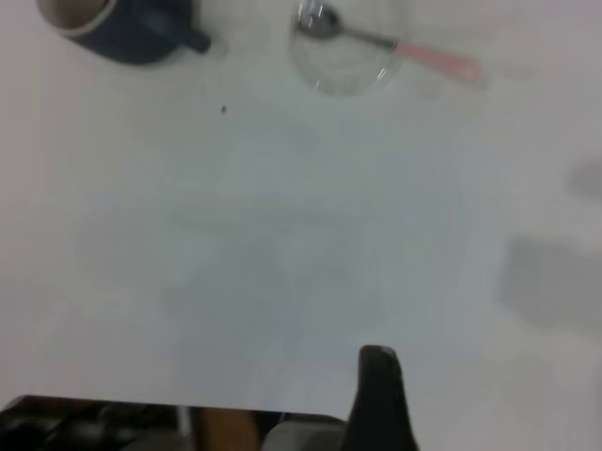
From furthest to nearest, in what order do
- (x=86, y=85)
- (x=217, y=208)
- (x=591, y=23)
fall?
1. (x=86, y=85)
2. (x=217, y=208)
3. (x=591, y=23)

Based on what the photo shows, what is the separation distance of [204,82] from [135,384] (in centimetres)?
26.7

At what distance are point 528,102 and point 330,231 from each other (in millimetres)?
158

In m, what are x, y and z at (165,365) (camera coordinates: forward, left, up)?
(0.491, 0.112, -0.116)

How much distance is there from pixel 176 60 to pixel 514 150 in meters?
0.274

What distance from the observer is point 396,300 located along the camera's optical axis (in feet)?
1.338

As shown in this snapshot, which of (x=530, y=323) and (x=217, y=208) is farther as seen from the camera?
(x=217, y=208)

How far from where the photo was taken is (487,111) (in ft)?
1.250

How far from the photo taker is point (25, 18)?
532 mm

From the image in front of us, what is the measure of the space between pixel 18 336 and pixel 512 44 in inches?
19.62

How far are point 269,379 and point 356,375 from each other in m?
0.072

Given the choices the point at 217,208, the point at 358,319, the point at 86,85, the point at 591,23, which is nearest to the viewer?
the point at 591,23

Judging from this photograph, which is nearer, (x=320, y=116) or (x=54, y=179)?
(x=320, y=116)

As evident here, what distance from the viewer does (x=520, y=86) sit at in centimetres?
37.3

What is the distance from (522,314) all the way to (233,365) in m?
0.223

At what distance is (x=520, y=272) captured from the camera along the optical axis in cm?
37.5

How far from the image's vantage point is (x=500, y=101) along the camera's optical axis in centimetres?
37.8

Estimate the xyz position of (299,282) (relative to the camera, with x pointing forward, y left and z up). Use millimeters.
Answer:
(437, -3, -40)

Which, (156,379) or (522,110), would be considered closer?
(522,110)

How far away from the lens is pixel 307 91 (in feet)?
1.409

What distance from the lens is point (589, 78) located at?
358 mm

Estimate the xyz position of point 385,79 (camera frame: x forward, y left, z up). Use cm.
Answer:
(40.7, -6.3, 10.7)

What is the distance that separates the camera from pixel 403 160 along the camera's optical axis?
40.3cm
